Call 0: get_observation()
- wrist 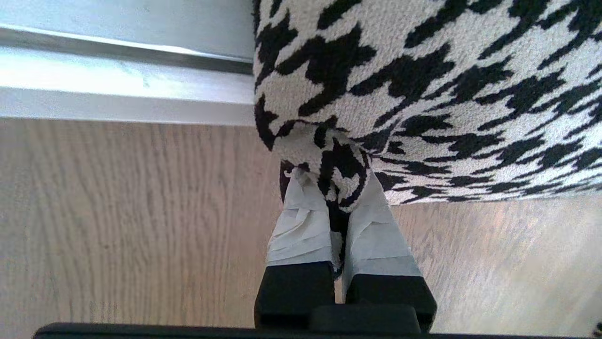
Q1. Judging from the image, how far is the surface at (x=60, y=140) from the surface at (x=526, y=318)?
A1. 107.6 centimeters

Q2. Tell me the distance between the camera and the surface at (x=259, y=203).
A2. 28.5 centimeters

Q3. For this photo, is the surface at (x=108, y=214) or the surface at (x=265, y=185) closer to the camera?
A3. the surface at (x=108, y=214)

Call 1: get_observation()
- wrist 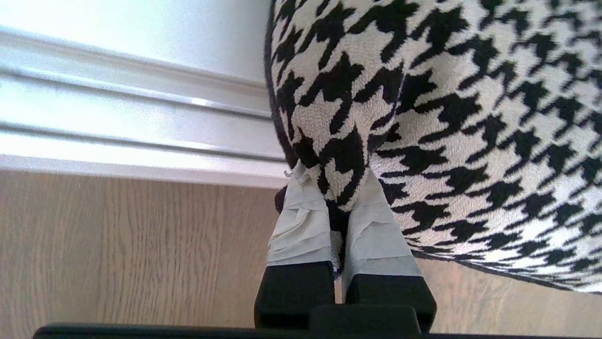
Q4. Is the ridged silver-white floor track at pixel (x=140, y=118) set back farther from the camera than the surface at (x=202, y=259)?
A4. no

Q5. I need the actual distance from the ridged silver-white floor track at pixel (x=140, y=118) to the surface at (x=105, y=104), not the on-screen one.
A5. 3.0 centimeters

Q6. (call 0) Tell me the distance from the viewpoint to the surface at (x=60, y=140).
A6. 19.7 centimeters

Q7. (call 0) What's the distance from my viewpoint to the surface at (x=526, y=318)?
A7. 82.7 centimeters

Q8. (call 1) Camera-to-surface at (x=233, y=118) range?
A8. 31.6 centimeters

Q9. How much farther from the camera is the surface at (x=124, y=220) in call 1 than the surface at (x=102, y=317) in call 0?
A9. 9.2 centimeters

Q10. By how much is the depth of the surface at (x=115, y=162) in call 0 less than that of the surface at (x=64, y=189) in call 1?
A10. 10.2 centimeters

